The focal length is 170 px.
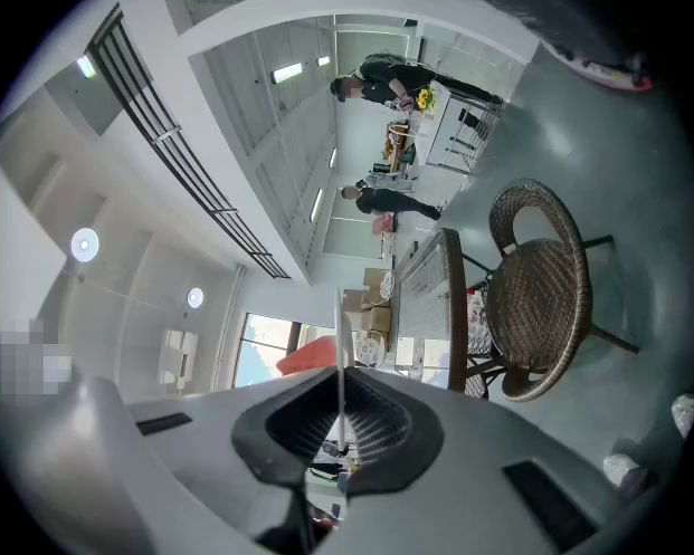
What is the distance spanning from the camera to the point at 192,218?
2568mm

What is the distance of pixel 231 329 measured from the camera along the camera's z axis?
4.256 m

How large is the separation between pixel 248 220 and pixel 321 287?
2.908 meters

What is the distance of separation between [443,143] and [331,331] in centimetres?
459.4

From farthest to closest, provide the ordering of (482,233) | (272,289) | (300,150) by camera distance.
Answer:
1. (272,289)
2. (300,150)
3. (482,233)

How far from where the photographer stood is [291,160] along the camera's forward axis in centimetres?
287.8

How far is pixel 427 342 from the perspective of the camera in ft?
1.971

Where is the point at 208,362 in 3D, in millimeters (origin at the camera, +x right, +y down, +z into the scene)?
(-3808, 2322, 3556)

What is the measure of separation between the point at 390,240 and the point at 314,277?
2.586 metres

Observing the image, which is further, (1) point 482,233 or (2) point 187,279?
(2) point 187,279

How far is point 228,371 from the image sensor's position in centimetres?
387.1

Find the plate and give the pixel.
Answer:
(341, 321)

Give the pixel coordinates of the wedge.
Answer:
(310, 354)

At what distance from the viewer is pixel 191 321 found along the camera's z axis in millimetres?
3406

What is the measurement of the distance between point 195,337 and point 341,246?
495.8 cm

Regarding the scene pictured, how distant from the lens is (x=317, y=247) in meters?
5.246

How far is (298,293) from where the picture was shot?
4761mm

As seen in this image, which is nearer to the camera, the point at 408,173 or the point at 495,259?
the point at 495,259

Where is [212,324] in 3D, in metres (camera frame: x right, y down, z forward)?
(-3.766, 1.305, 3.913)
